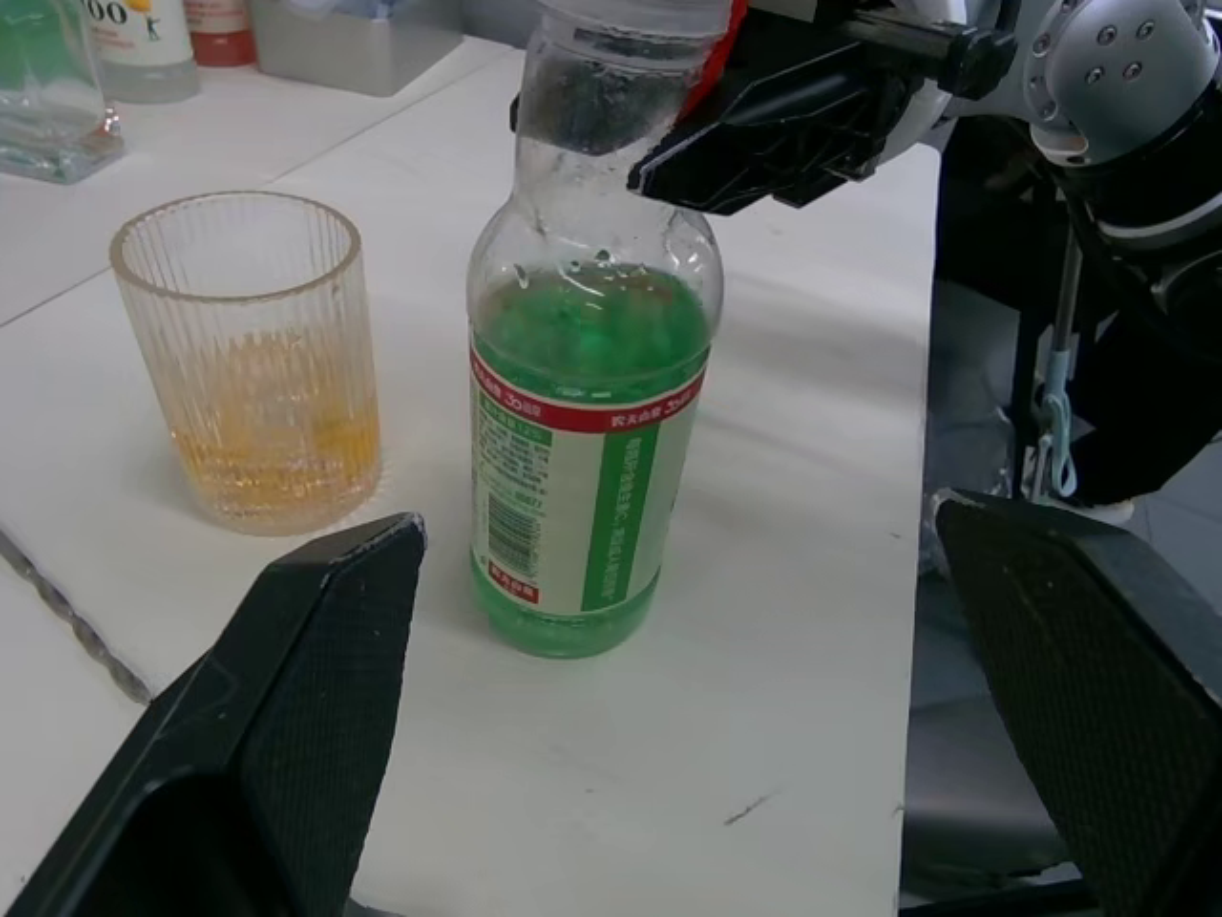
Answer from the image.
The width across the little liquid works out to 64 millimetres.
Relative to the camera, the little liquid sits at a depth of 241 millimetres.
